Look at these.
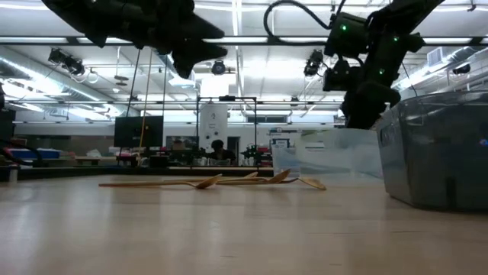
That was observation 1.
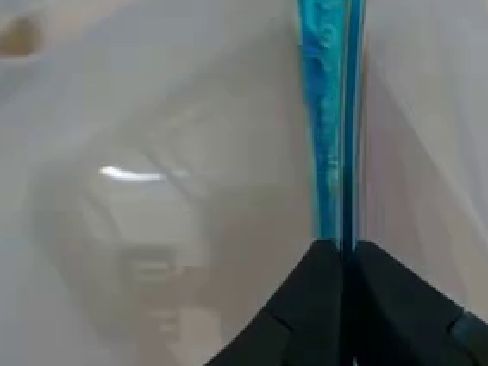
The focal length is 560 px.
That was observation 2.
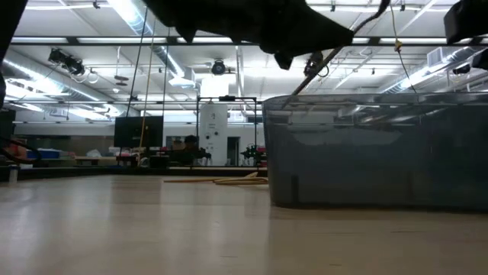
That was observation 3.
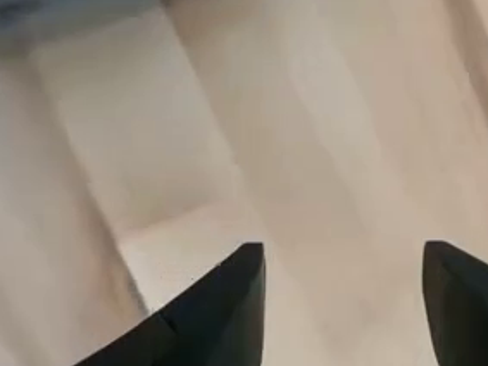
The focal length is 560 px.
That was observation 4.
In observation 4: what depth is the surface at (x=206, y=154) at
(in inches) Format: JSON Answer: {"answer_in": 7.0}
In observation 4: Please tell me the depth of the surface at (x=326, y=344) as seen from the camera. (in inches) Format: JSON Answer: {"answer_in": 7.3}
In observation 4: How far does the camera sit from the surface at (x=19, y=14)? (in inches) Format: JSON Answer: {"answer_in": 6.8}
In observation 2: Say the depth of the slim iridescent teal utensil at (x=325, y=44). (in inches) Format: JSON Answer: {"answer_in": 6.4}
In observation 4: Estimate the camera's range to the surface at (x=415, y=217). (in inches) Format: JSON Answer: {"answer_in": 7.2}
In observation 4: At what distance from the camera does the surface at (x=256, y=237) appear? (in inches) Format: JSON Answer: {"answer_in": 7.1}
